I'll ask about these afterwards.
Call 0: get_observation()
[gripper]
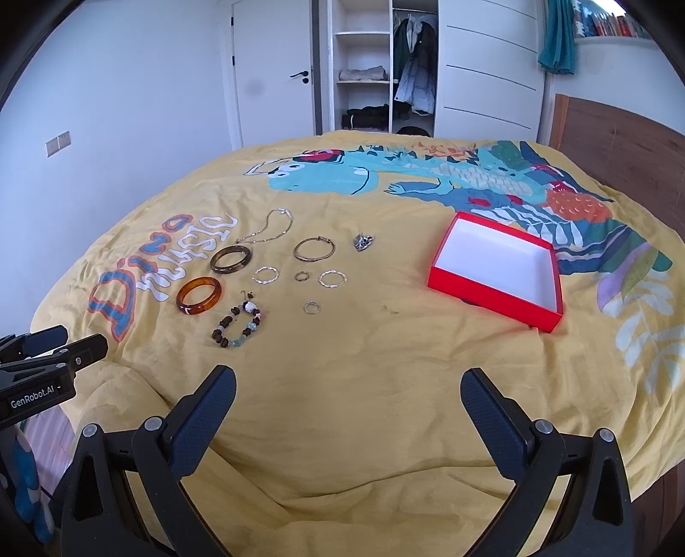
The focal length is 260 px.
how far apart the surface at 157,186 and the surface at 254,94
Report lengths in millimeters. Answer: 1184
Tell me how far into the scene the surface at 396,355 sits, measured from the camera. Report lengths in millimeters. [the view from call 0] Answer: 285
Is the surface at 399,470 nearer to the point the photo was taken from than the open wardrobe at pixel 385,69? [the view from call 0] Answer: yep
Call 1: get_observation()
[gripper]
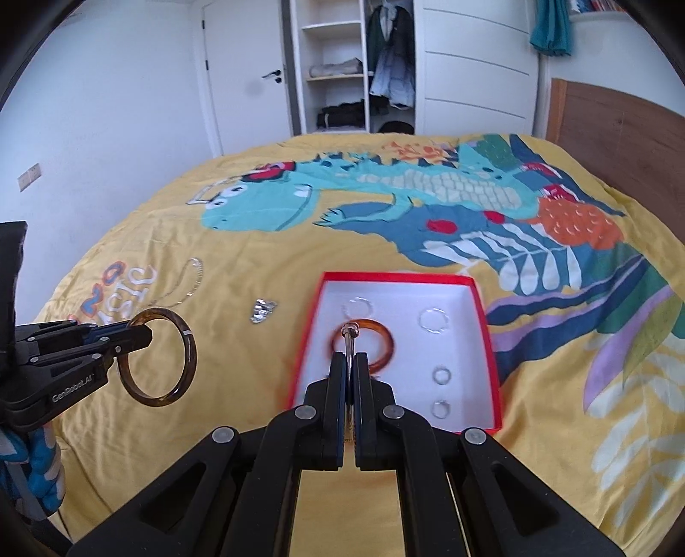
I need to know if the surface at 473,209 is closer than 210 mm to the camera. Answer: nope
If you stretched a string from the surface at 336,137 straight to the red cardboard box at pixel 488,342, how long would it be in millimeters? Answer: 1088
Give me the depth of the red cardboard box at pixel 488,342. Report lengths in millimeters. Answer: 261
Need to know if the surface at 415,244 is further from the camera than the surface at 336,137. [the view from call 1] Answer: nope
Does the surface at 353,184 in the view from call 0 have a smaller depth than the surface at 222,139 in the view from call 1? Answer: yep
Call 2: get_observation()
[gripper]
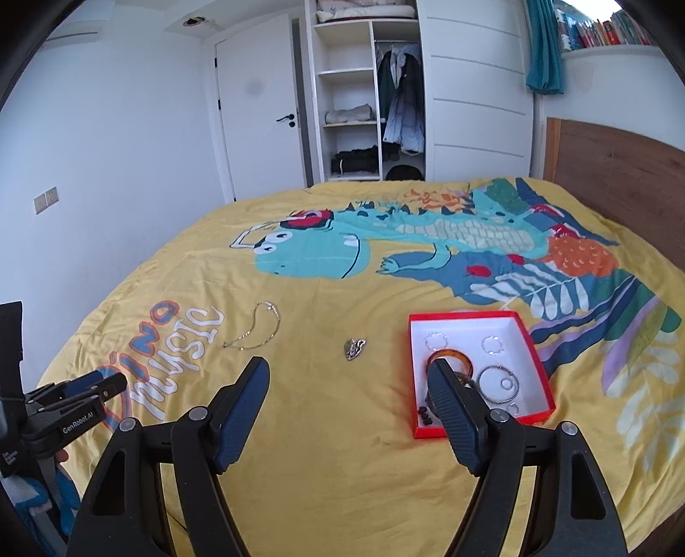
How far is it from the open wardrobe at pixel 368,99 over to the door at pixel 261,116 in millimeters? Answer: 879
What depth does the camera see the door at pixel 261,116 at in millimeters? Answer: 1742
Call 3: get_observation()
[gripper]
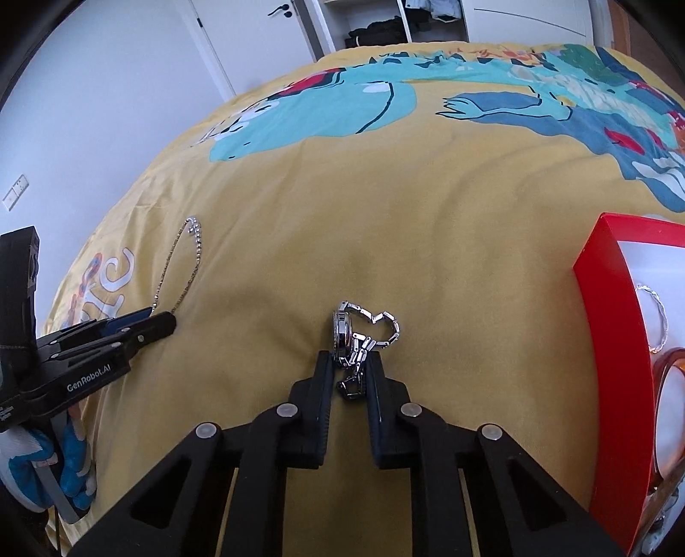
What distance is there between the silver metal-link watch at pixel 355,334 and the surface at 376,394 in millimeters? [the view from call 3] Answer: 35
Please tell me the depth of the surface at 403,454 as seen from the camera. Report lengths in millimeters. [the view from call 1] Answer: 60
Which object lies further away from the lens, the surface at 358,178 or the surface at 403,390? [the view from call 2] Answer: surface at 358,178
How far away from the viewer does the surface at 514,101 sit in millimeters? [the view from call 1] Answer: 995
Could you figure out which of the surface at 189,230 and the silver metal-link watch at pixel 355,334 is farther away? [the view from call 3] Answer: surface at 189,230
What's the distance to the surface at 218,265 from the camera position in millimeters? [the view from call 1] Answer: 443
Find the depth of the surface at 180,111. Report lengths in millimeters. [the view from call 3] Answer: 1267
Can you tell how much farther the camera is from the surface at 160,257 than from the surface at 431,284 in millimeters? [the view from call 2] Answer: 294
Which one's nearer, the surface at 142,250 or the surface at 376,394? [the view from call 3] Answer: surface at 376,394
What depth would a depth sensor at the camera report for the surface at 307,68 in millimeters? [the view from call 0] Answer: 1486
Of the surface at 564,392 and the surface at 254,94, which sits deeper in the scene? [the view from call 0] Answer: surface at 254,94
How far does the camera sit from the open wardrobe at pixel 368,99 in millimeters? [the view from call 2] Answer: 1602
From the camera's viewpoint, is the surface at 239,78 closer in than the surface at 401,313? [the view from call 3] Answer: nope
